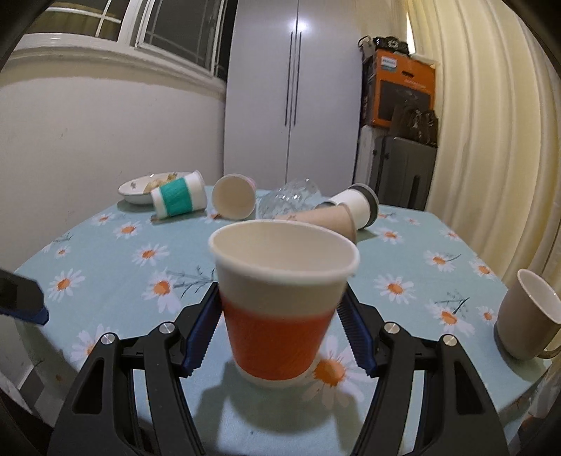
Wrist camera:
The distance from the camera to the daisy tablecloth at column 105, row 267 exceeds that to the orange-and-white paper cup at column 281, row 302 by 130 millimeters.
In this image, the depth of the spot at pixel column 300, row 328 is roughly 84 millimeters.
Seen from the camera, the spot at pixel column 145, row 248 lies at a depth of 255 millimeters.
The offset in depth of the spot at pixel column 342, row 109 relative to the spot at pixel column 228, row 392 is 1206 millimeters.
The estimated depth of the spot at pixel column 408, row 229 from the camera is 371 millimeters.
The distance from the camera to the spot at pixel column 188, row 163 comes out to 1157 millimeters.
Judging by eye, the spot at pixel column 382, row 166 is 1074 millimeters from the camera.
